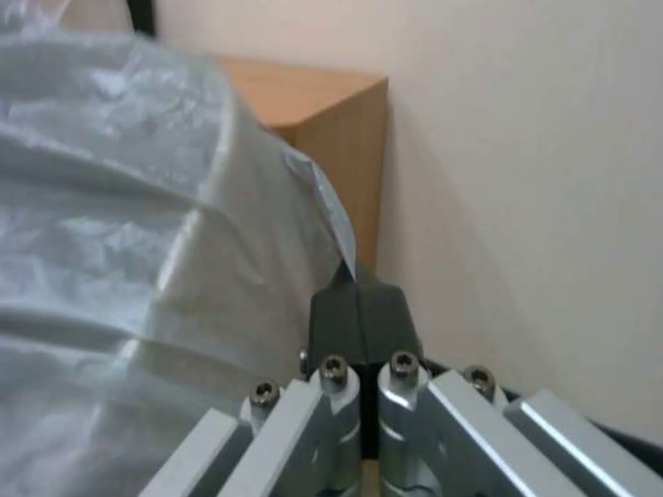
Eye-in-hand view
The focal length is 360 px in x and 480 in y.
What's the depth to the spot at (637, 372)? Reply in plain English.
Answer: Approximately 22.2 in.
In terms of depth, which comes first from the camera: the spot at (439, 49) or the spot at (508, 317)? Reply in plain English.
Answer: The spot at (439, 49) is the nearer one.
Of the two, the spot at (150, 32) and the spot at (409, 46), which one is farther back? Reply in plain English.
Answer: The spot at (150, 32), it's more distant.
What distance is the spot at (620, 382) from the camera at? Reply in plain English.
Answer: That's 22.8 in.
